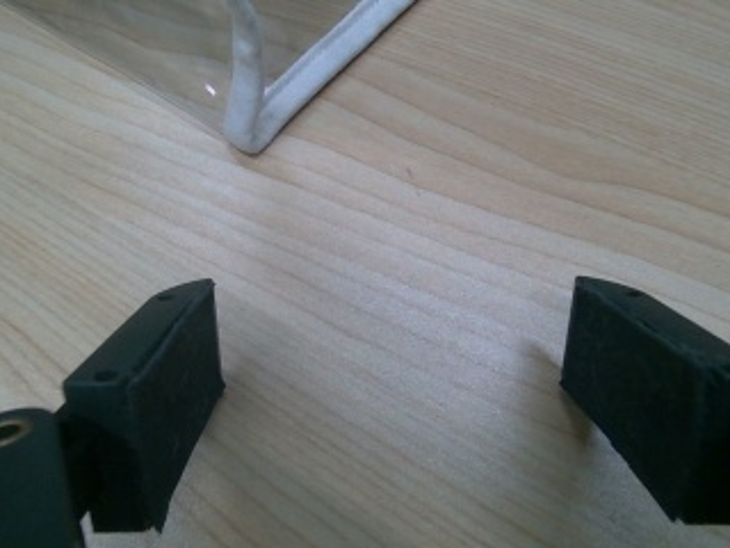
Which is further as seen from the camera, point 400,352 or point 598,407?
point 400,352

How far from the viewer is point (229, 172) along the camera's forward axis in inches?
5.15

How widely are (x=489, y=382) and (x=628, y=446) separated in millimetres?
32

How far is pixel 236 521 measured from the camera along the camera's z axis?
0.090m

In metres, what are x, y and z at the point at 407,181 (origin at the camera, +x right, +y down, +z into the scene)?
(0.011, -0.024, 0.130)

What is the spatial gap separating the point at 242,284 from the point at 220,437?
3.4cm

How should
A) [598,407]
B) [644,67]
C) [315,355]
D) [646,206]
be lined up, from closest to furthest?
1. [598,407]
2. [315,355]
3. [646,206]
4. [644,67]

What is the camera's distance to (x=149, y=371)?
0.201ft

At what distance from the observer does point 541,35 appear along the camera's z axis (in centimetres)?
16.2

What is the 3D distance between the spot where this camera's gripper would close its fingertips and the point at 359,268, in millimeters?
12

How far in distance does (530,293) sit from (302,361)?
0.177 feet

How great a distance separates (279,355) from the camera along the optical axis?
106 millimetres

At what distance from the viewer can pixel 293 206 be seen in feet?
0.412

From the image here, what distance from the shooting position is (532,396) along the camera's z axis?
0.338ft

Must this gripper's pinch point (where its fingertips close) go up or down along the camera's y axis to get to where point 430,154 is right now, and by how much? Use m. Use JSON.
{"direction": "up", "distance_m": 0.039}

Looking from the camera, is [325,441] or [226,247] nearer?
[325,441]

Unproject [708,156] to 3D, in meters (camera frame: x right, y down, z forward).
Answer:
(0.094, -0.032, 0.137)

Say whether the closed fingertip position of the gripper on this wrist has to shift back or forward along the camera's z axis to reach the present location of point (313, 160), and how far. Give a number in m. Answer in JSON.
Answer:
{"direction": "forward", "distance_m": 0.021}

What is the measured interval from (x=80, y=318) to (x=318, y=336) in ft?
0.175

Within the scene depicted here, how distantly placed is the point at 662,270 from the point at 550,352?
3.7 centimetres

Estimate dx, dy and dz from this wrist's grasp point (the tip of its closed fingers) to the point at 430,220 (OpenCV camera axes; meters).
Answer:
(0.010, -0.020, 0.012)

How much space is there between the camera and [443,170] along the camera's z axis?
133 millimetres

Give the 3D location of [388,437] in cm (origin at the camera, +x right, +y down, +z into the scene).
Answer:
(0.5, 3.2, 9.8)

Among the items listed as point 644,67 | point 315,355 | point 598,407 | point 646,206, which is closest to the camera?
point 598,407

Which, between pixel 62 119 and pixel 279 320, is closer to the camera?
pixel 279 320

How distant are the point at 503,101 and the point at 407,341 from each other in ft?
0.268

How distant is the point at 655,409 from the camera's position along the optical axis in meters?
0.069
